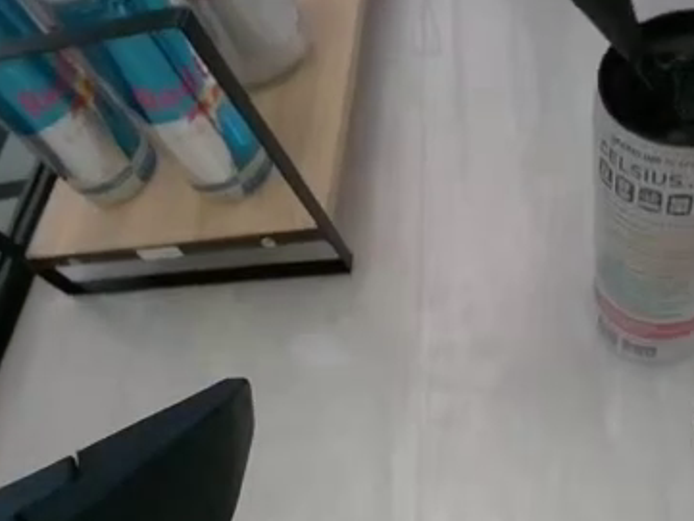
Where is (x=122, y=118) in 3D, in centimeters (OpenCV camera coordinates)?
(-12.7, -8.1, 37.8)

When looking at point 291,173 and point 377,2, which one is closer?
point 291,173

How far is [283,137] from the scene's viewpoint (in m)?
0.390

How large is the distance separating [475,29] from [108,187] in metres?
0.275

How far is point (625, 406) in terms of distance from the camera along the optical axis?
28.4cm

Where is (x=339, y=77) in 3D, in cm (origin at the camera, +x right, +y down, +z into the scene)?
(-0.3, -11.5, 40.4)

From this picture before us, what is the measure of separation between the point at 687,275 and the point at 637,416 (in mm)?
88

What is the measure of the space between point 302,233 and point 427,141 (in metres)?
0.120

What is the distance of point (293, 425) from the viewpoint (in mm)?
338

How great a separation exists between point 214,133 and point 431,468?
7.91 inches

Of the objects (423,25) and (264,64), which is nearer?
(264,64)

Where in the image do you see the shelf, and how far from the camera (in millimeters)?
[322,129], 385 millimeters

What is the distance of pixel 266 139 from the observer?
28.8 centimetres

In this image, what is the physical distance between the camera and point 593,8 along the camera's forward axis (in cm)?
17.2

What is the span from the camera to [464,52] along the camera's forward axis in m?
0.449

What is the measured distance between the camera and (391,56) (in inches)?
18.58

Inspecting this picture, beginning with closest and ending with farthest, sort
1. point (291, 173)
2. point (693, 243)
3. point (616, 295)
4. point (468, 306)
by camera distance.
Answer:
point (693, 243)
point (616, 295)
point (291, 173)
point (468, 306)

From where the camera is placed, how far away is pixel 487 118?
410 mm
